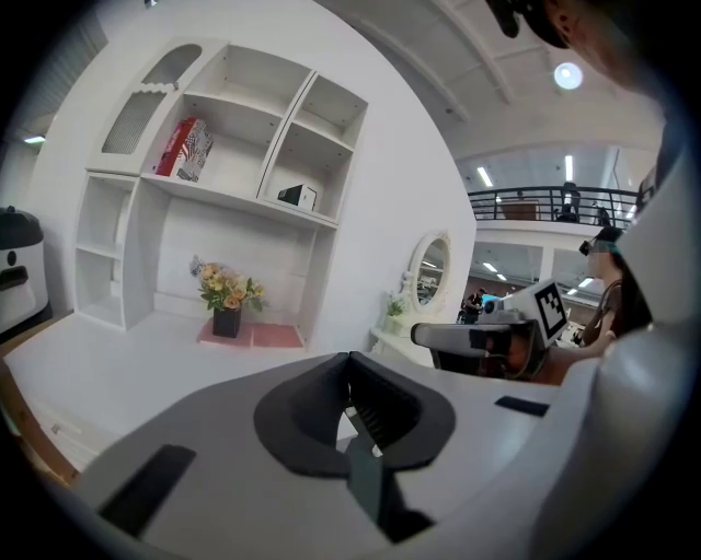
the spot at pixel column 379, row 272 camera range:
106.0 centimetres
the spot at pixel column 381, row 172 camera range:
92.9 centimetres
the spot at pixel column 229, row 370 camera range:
39.2 centimetres
